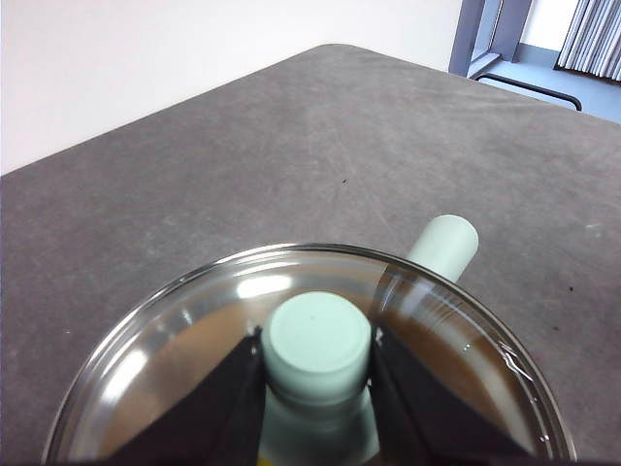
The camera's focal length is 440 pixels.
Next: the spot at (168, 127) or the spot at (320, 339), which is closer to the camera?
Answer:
The spot at (320, 339).
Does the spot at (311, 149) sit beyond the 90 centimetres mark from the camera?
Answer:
No.
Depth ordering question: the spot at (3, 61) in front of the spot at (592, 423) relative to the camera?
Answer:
No.
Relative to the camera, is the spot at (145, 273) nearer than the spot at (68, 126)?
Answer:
Yes.
